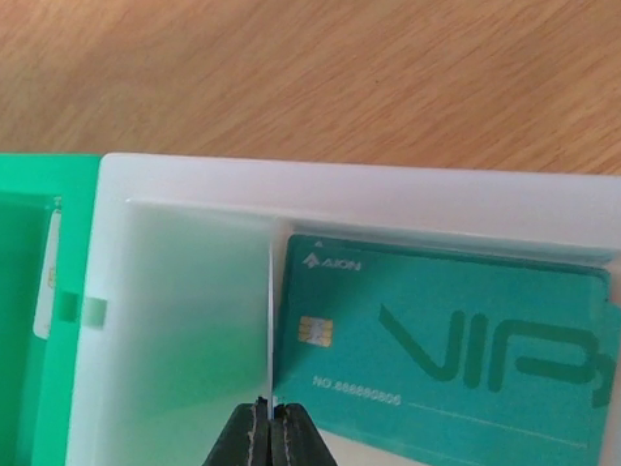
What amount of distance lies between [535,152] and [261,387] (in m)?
0.106

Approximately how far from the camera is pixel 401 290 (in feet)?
0.491

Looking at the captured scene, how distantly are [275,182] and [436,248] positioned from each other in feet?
0.230

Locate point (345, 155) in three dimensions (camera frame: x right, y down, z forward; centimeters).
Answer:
(1.1, -2.5, 17.2)

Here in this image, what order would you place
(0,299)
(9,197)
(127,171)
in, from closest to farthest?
(127,171), (9,197), (0,299)

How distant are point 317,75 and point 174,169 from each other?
9.2cm

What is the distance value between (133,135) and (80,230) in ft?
0.356

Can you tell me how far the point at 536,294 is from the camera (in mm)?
136

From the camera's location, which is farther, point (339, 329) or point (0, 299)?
point (0, 299)

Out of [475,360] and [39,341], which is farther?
[39,341]

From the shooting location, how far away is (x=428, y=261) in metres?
0.147

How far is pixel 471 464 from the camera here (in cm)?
14.0

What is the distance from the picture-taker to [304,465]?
0.068 m

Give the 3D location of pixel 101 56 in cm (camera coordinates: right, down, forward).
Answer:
(-9.2, -7.7, 21.9)

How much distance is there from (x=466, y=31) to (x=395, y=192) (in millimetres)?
99

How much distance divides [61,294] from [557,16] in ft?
0.494

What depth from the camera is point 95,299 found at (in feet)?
0.348

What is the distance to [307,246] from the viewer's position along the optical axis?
163 millimetres

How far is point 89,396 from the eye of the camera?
105 millimetres

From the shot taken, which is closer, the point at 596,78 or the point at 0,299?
the point at 596,78

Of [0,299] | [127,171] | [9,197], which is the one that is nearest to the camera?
[127,171]

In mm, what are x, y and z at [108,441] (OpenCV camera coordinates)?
(-43, 45, 105)

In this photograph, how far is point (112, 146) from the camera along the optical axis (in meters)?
0.213
